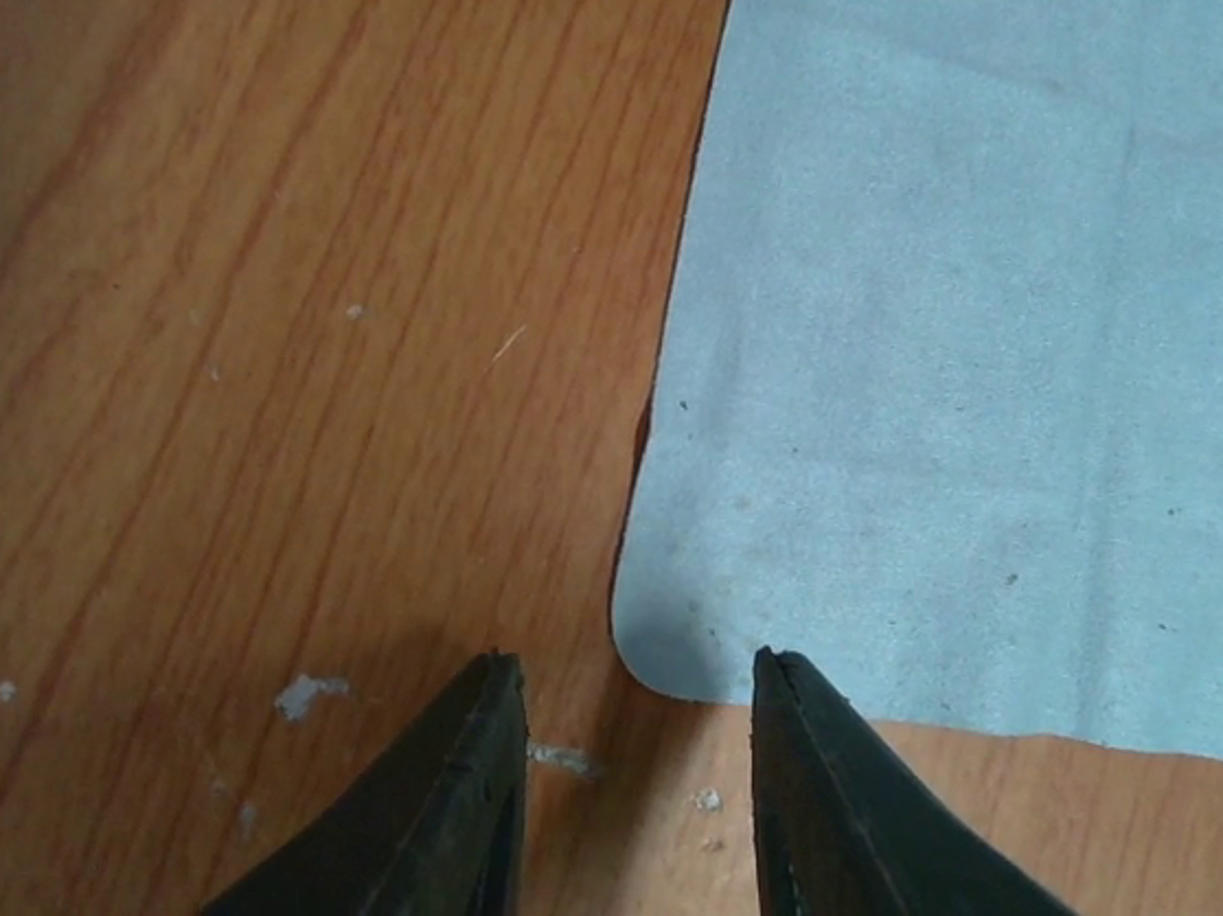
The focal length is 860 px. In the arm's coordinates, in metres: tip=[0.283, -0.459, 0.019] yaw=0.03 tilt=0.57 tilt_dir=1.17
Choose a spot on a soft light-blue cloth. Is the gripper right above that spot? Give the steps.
Soft light-blue cloth: pixel (991, 450)
Spot straight below the gripper: (623, 690)
Gap right in the picture ≈ 0.051 m
Gap up in the picture ≈ 0.028 m
Picture right, in the arm's axes = (cos(yaw), sin(yaw)) = (cos(0.03), sin(0.03)) = (1.000, 0.030)
Picture up, in the arm's axes = (-sin(yaw), cos(yaw)) = (-0.030, 1.000)
Move = gap right · picture right + gap up · picture up = 0.051 · (1.000, 0.030) + 0.028 · (-0.030, 1.000) = (0.050, 0.030) m
Goal = tip + move = (0.283, -0.459) + (0.050, 0.030) = (0.333, -0.429) m
Length of the move = √(0.050² + 0.030²) = 0.058 m
Lined up (within 0.02 m)? 0.058 ≥ 0.02, so no
